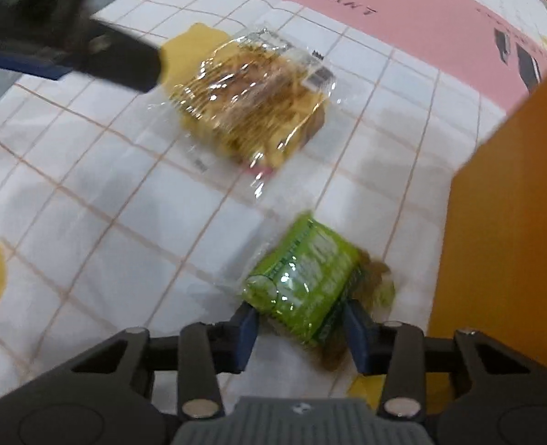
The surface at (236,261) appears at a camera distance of 18.2 cm.
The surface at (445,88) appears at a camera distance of 27.0 cm.
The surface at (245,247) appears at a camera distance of 18.6 cm.
